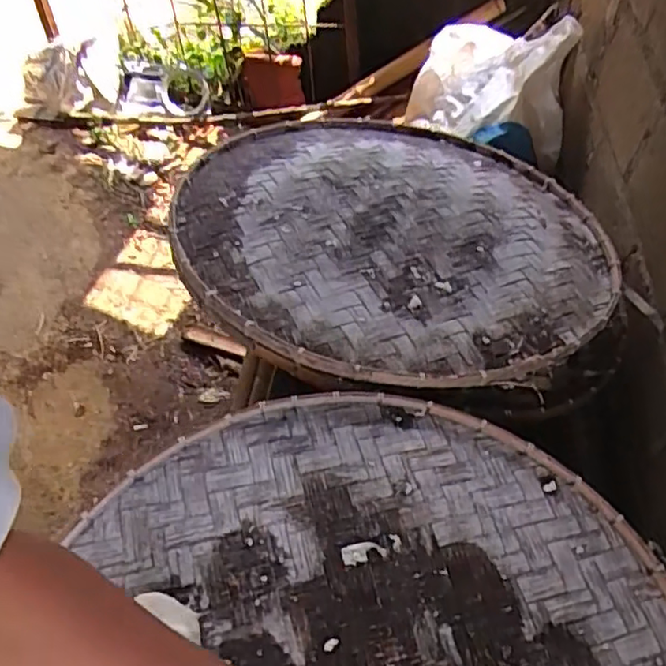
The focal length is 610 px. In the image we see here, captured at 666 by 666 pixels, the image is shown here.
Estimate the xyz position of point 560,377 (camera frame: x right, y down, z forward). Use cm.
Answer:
(32.1, 6.3, 86.4)

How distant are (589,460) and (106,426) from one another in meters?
0.999

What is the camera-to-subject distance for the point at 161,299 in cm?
160.0

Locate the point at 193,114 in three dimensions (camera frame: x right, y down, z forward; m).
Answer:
(-0.421, -0.662, 1.850)

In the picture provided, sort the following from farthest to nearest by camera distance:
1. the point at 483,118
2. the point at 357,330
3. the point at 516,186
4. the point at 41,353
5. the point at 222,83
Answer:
the point at 222,83, the point at 41,353, the point at 483,118, the point at 516,186, the point at 357,330

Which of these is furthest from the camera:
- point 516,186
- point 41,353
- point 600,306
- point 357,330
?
point 41,353

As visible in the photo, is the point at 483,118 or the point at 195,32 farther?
the point at 195,32

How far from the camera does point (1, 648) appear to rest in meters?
0.330

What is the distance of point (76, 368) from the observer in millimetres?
1437

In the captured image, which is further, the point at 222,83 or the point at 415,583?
the point at 222,83

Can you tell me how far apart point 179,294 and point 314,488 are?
1.030 metres

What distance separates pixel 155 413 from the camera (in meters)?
1.419

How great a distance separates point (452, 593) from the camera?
0.647m

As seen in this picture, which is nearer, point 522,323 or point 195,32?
point 522,323

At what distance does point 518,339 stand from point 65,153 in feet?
4.819

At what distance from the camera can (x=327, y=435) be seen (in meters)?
0.729

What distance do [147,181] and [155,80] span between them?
0.301 metres

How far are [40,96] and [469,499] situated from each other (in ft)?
5.804

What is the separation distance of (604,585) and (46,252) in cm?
152.5

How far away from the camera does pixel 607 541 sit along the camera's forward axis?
27.31 inches

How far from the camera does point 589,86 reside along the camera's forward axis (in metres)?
1.329

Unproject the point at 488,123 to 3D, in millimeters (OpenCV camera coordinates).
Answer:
(325, -437, 1276)

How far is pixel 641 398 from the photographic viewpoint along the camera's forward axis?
0.936 meters
